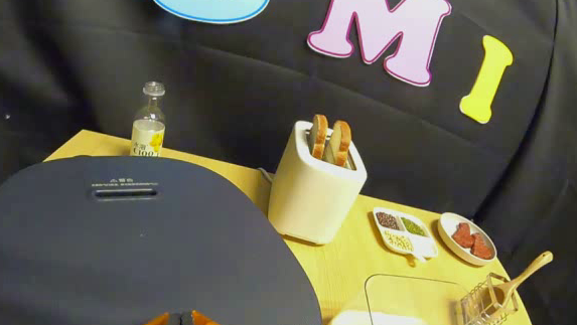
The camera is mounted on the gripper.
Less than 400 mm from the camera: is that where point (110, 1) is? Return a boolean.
false
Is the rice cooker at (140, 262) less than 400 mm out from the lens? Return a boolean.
true
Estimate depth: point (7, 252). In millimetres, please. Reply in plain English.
Point (7, 252) is at a depth of 124 mm.
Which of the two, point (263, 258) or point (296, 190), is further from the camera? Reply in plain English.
In this photo, of point (263, 258) and point (296, 190), the more distant one is point (296, 190).
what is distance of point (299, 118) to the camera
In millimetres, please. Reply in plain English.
From the lens, point (299, 118) is about 760 mm away.
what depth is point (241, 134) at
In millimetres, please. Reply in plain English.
The camera depth at point (241, 134) is 748 mm.
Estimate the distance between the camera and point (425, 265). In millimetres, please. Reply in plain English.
From the viewpoint of this photo, point (425, 265) is 614 mm away.
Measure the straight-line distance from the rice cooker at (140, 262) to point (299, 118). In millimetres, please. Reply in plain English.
distance from the rice cooker at (140, 262) to point (299, 118) is roughly 637 mm
